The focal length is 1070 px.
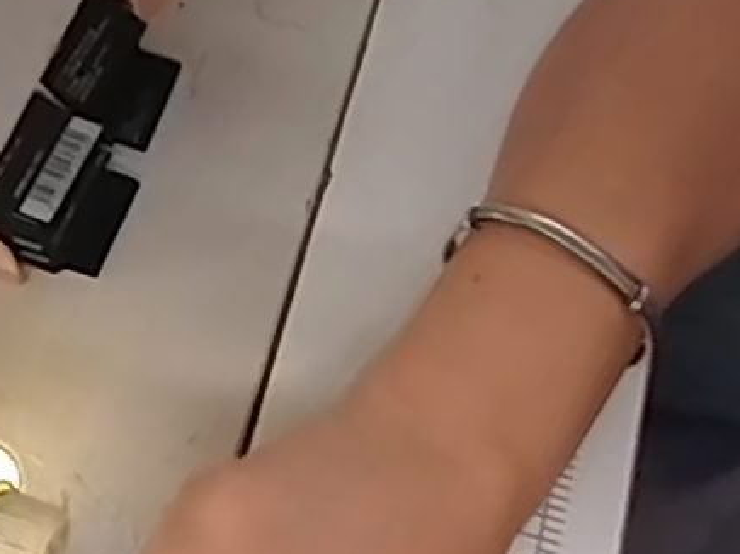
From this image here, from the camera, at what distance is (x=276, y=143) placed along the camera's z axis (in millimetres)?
353

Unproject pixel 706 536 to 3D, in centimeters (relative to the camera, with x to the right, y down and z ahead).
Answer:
(13.9, 10.7, 46.5)

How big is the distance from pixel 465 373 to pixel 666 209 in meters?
0.070

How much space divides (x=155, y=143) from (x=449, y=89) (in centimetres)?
10.0

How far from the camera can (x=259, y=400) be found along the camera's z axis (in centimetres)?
32.5

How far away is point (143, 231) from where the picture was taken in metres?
0.336

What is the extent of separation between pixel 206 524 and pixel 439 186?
0.487ft

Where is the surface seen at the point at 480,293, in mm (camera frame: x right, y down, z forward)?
(29, 4, 286)

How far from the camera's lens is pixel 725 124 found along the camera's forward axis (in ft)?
0.949

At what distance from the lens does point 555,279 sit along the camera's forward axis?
0.284 m

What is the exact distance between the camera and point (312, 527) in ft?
0.804

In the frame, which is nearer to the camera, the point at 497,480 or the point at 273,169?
the point at 497,480

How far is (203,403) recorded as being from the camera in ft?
1.060

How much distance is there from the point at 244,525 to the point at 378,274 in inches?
4.68

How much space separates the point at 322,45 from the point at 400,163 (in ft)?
0.176

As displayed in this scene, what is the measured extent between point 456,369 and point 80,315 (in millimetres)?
123

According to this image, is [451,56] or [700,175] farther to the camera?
[451,56]

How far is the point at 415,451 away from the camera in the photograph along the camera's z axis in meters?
0.268

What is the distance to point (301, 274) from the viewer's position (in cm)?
34.0

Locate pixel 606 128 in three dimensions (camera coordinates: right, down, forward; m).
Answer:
(0.064, -0.041, 0.292)
